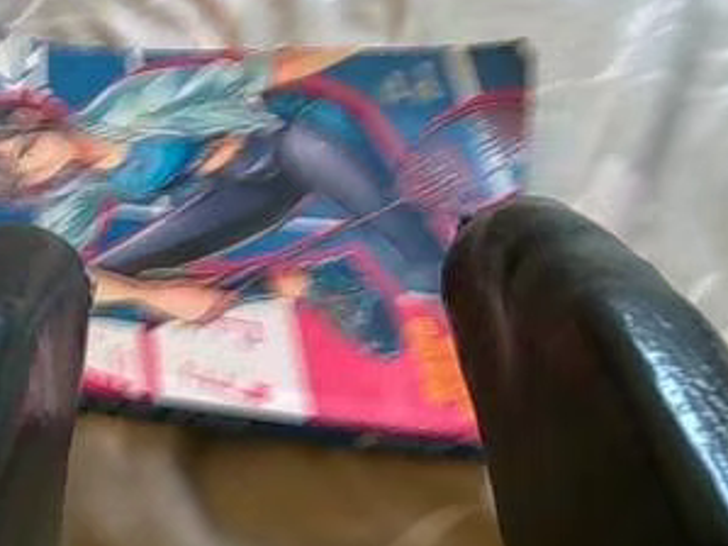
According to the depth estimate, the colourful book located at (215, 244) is 306 mm from the camera.
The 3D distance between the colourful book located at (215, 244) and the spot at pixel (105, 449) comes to 74 mm.
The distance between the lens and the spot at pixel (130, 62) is 364 mm.
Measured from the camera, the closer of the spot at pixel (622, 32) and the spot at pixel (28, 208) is the spot at pixel (28, 208).
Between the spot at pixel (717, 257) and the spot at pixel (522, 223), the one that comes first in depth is the spot at pixel (522, 223).
